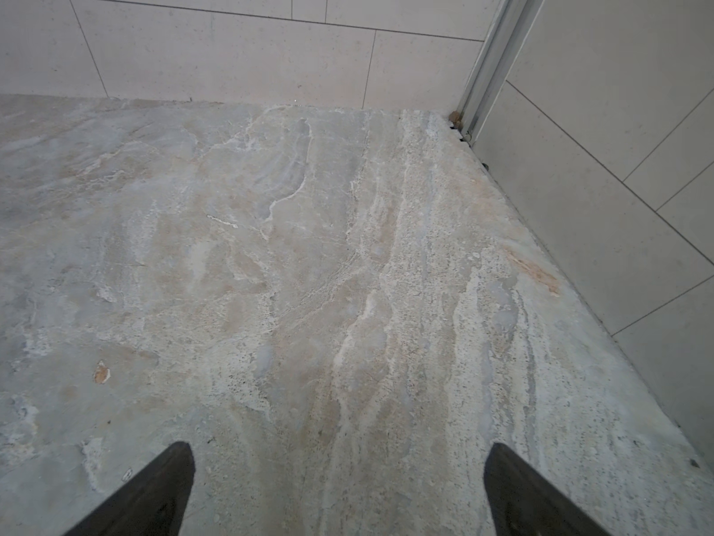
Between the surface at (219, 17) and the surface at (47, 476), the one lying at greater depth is the surface at (219, 17).
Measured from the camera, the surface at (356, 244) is 251 mm away.
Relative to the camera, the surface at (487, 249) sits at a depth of 278 mm.
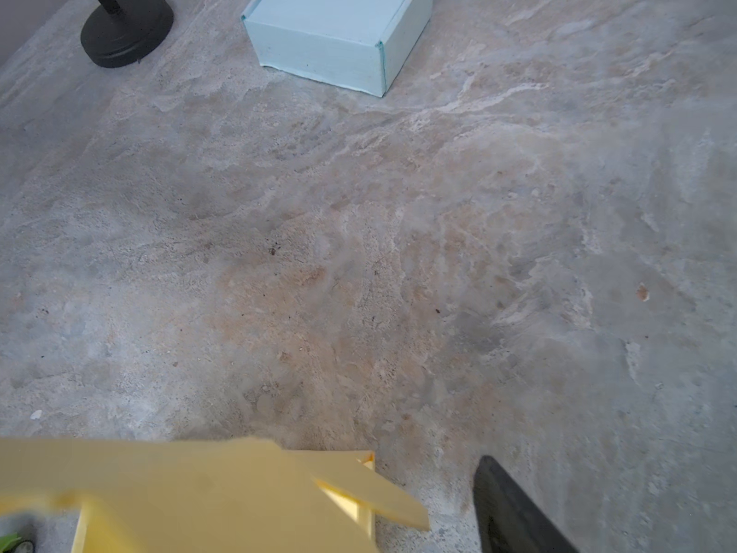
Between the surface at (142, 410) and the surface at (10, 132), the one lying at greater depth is the surface at (10, 132).
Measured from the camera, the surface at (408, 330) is 215 mm away.
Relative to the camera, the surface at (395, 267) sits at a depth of 235 mm.
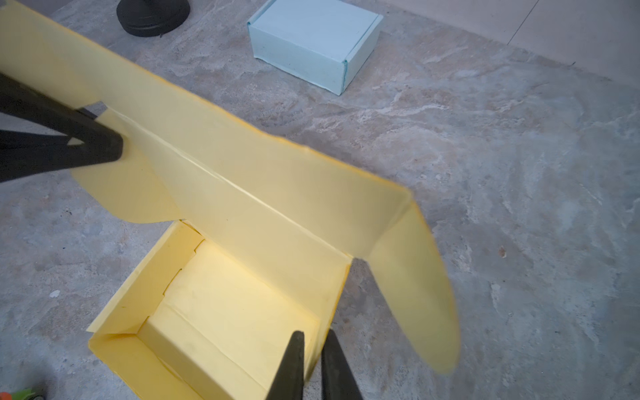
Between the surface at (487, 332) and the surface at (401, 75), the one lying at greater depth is the surface at (401, 75).
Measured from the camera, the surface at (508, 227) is 235 mm away.
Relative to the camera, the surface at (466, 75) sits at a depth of 316 mm.
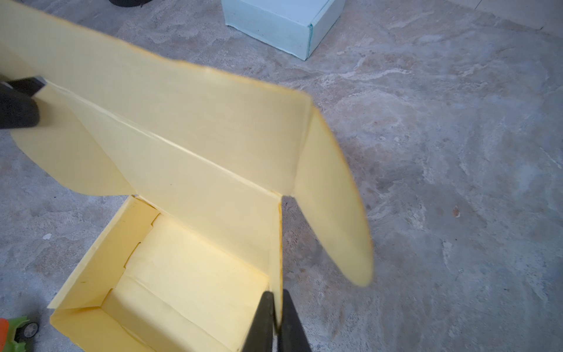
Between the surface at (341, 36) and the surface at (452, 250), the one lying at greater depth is the surface at (341, 36).
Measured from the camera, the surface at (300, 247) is 204 mm away.
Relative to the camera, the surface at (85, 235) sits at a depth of 225 mm.
